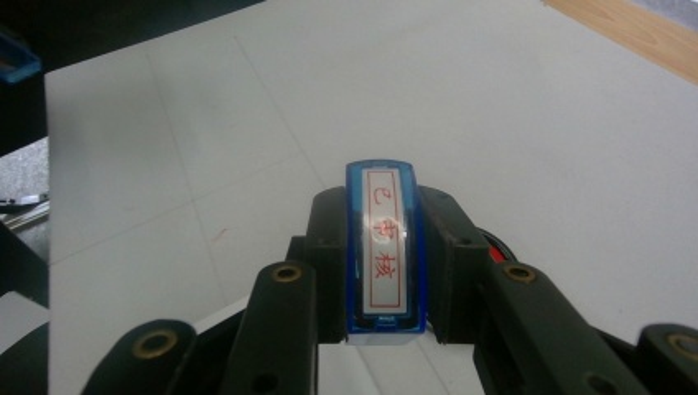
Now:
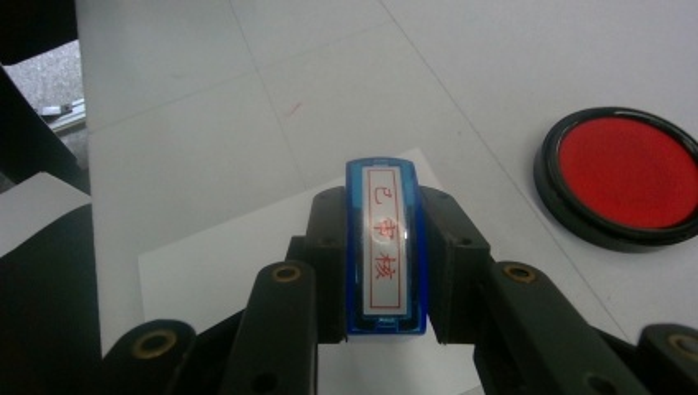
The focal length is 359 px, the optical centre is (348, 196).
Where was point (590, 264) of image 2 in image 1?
[440, 353]
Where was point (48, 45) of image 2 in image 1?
[30, 139]
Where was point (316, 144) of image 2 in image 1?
[236, 263]
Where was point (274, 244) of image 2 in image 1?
hidden
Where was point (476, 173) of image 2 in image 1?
hidden
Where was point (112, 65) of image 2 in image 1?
[75, 201]
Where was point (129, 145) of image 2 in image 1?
[84, 273]
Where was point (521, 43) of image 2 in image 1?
hidden
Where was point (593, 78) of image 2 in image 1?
[451, 193]
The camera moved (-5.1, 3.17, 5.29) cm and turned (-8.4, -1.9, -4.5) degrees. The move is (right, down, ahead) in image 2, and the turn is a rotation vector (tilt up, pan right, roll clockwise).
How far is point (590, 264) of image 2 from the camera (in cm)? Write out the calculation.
In image 1: (440, 353)
Lens distortion: small
Corrected for the turn = (440, 353) rotated by (8.4, 1.9, 4.5) degrees = (438, 301)
Parallax in x = 438 - 590 = -152 px
Pixels from centre = 438 - 348 = 90 px
Depth = (focal length * move right - pixels from centre * move ahead) / parallax = (359 * (-5.1) - 90 * 5.29) / (-152) = (-1830.9 - 476.1) / (-152) = -2307 / (-152) = 15.2 cm
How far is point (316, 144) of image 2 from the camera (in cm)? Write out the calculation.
In image 1: (236, 263)
Lens distortion: small
Corrected for the turn = (236, 263) rotated by (8.4, 1.9, 4.5) degrees = (248, 201)
Parallax in x = 248 - 316 = -68 px
Pixels from centre = 248 - 348 = -100 px
Depth = (focal length * move right - pixels from centre * move ahead) / parallax = (359 * (-5.1) - (-100) * 5.29) / (-68) = (-1830.9 - (-529)) / (-68) = -1301.9 / (-68) = 19.1 cm
